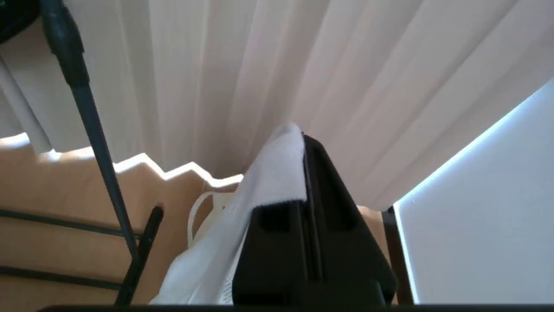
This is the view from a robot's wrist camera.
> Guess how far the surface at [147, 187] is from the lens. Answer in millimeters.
1103
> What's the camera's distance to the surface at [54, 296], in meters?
0.818
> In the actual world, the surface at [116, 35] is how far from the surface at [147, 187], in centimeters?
57.2
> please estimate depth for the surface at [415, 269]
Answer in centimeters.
106.6
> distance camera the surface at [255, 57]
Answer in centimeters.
74.7
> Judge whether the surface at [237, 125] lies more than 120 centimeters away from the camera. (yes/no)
no
